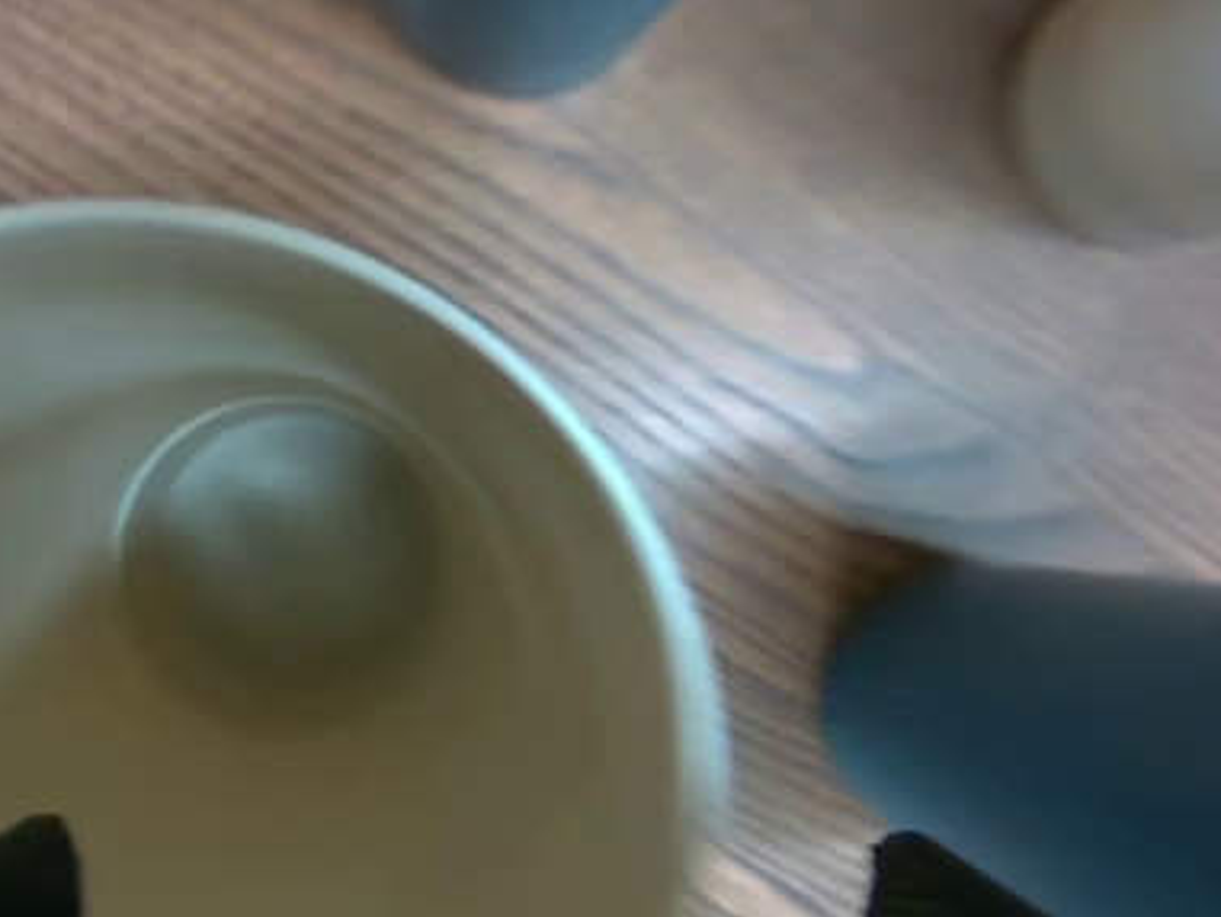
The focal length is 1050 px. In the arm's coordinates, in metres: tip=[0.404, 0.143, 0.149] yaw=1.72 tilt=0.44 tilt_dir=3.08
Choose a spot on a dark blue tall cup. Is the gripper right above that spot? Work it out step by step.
Dark blue tall cup: pixel (1200, 758)
Going straight down, the gripper lands at: (417, 632)
Error right in the image ≈ 0.096 m
Error up in the image ≈ 0.001 m
Image right, in the arm's axes = (cos(yaw), sin(yaw)) = (cos(1.72), sin(1.72)) = (-0.149, 0.989)
Image up, in the arm's axes = (-sin(yaw), cos(yaw)) = (-0.989, -0.149)
Move = error right × image right + error up × image up = 0.096 × (-0.149, 0.989) + 0.001 × (-0.989, -0.149) = (-0.015, 0.095) m
Goal = tip + move = (0.404, 0.143) + (-0.015, 0.095) = (0.389, 0.238) m
Distance to move = √((-0.015)² + 0.095²) = 0.096 m
Lined up (within 0.02 m)? 0.096 ≥ 0.02, so no
